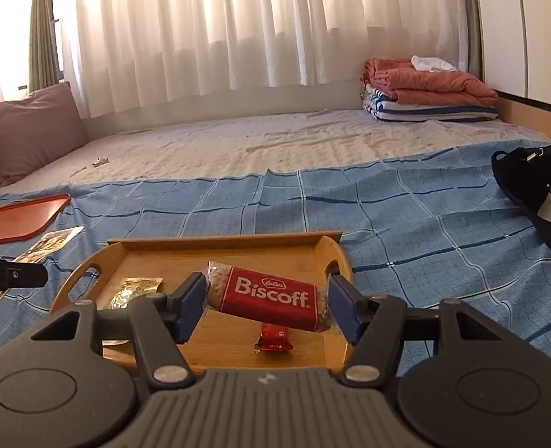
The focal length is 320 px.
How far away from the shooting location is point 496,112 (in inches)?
42.75

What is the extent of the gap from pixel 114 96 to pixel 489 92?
179.7cm

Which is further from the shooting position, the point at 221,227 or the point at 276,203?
the point at 276,203

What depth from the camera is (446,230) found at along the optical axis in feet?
1.50

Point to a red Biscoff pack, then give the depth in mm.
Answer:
(271,298), 140 mm

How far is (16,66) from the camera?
3.773ft

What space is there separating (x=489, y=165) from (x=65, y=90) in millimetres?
1876

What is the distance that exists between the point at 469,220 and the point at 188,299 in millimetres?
495

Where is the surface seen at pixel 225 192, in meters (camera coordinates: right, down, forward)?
(-0.105, -0.066, 0.689)

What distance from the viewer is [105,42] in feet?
4.46

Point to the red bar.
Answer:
[274,336]

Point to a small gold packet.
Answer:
(135, 290)

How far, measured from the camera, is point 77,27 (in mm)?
1307

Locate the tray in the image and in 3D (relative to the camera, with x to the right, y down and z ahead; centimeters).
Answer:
(227,243), at (-7.0, 2.9, 47.8)

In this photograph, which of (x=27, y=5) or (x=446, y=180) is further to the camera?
(x=27, y=5)

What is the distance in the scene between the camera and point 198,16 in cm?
131.8

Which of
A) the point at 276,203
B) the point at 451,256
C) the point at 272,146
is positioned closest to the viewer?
the point at 451,256

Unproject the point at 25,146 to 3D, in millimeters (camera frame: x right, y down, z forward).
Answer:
(-1127, -328, 1137)

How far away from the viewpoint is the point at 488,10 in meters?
0.97

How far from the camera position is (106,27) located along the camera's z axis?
1.32m

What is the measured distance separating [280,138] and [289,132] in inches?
3.46
